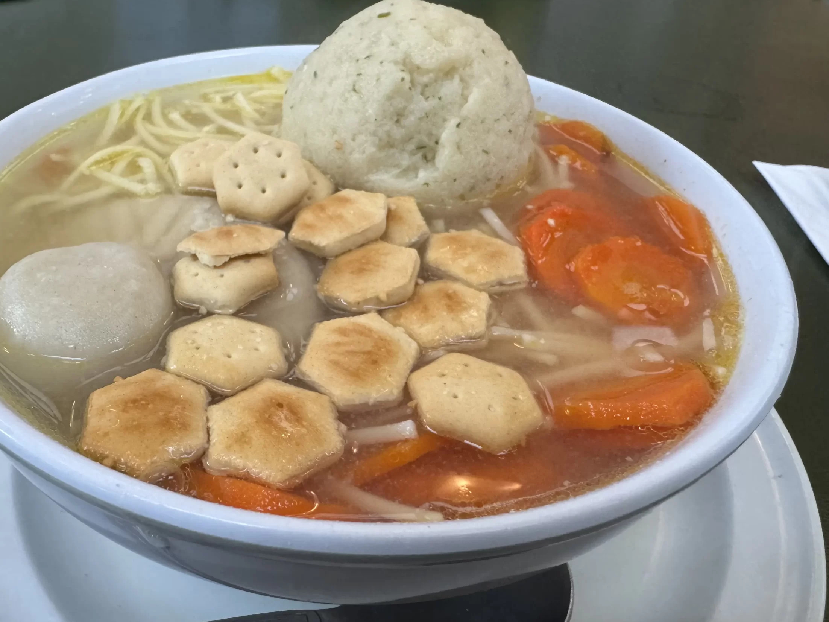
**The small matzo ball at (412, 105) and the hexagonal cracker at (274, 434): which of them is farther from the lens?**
The small matzo ball.

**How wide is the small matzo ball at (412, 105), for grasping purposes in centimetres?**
Roughly 5.9 centimeters.

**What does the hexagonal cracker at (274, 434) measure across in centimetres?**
Roughly 2.4 centimeters.

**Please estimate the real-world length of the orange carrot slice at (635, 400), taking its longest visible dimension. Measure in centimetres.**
Roughly 3.1 centimeters.

